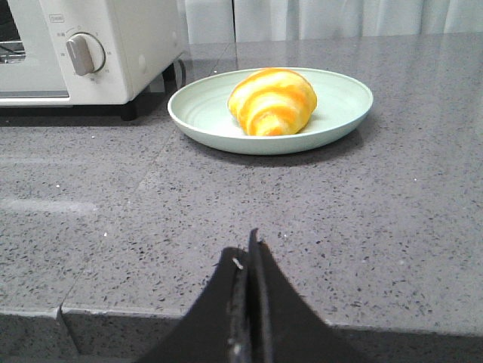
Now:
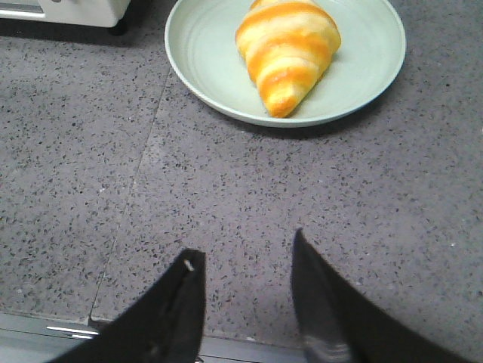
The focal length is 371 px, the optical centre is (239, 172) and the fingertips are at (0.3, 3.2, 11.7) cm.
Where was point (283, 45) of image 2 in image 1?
[267, 94]
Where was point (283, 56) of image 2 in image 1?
[267, 100]
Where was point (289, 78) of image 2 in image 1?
[273, 114]
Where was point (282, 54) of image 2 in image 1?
[266, 99]
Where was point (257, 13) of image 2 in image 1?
[245, 80]
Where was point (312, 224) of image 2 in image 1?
[308, 219]
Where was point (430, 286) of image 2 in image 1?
[445, 259]
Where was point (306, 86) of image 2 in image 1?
[290, 123]
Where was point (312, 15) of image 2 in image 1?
[289, 74]
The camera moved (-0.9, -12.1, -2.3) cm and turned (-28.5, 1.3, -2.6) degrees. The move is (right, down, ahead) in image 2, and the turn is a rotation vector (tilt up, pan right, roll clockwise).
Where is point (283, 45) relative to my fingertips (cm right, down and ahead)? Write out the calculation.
Match in image 1: (267, 94)
Lens distortion: small
With the camera's turn undone = (267, 94) rotated by (28.5, -1.3, 2.6) degrees = (275, -141)
Shift in y = -141 − 45 = -186 px
Pixels from centre = -141 − 172 = -313 px
Depth = (focal length × move down − pixels from centre × move ahead) ÷ shift = (371 × (-12.1) − (-313) × (-2.3)) ÷ (-186) = (-4489.1 − 719.9) ÷ (-186) = -5209 ÷ (-186) = 28.0 cm
Right of the camera = (x − centre x) × depth ÷ focal length = (283 − 239) × 28.0 ÷ 371 = 3.3 cm
Down from the camera = (y − centre y) × depth ÷ focal length = (45 − 172) × 28.0 ÷ 371 = -9.6 cm
Offset = (right, down, depth) − fingertips = (3.3, -9.6, 28.0) − (0.3, 3.2, 11.7) = (3.0, -12.8, 16.3) cm
Between the fingers? no
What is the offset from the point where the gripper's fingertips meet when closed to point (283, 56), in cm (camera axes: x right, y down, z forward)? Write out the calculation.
Match in image 1: (267, 100)
Lens distortion: small
With the camera's turn undone = (267, 100) rotated by (28.5, -1.3, 2.6) degrees = (274, -131)
Shift in y = -131 − 56 = -187 px
Pixels from centre = -131 − 172 = -303 px
Depth = (focal length × move down − pixels from centre × move ahead) ÷ shift = (371 × (-12.1) − (-303) × (-2.3)) ÷ (-187) = (-4489.1 − 696.9) ÷ (-187) = -5186 ÷ (-187) = 27.7 cm
Right of the camera = (x − centre x) × depth ÷ focal length = (283 − 239) × 27.7 ÷ 371 = 3.3 cm
Down from the camera = (y − centre y) × depth ÷ focal length = (56 − 172) × 27.7 ÷ 371 = -8.7 cm
Offset = (right, down, depth) − fingertips = (3.3, -8.7, 27.7) − (0.3, 3.2, 11.7) = (3.0, -11.9, 16.0) cm
Between the fingers? no
